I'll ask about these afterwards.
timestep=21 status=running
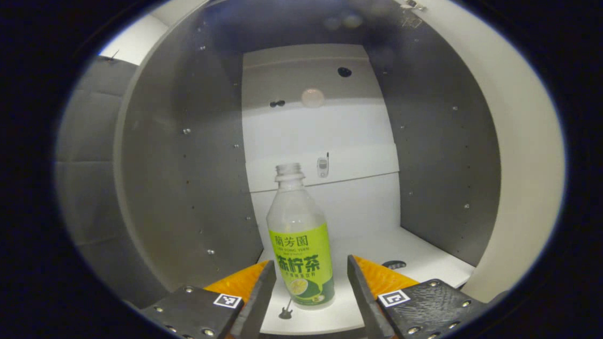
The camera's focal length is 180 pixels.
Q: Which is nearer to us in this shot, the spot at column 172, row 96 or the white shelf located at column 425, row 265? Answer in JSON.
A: {"answer": "spot at column 172, row 96"}
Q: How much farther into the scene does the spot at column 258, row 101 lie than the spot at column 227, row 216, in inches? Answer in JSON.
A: {"answer_in": 6.1}
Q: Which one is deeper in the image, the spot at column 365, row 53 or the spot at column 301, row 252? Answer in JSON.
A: {"answer": "spot at column 365, row 53"}
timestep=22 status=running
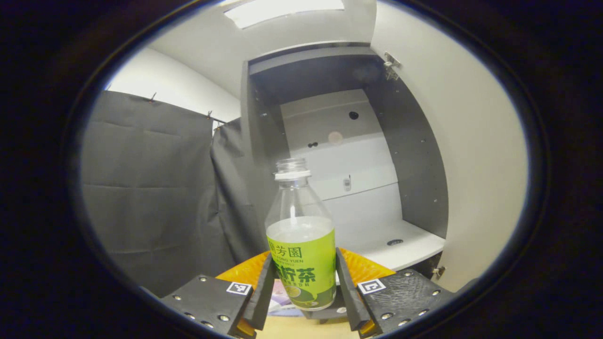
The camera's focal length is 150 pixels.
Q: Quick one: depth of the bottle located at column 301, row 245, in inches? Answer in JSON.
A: {"answer_in": 3.8}
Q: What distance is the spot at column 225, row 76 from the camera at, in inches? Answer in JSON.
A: {"answer_in": 71.0}
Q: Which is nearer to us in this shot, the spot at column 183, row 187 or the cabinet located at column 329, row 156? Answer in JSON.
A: {"answer": "cabinet located at column 329, row 156"}
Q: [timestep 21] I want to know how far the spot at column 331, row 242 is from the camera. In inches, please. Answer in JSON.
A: {"answer_in": 14.7}
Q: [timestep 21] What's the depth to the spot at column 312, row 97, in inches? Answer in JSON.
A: {"answer_in": 16.2}
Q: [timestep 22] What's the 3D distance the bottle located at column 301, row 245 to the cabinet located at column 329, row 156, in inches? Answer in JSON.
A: {"answer_in": 18.0}
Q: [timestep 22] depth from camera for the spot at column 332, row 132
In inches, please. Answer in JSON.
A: {"answer_in": 21.0}
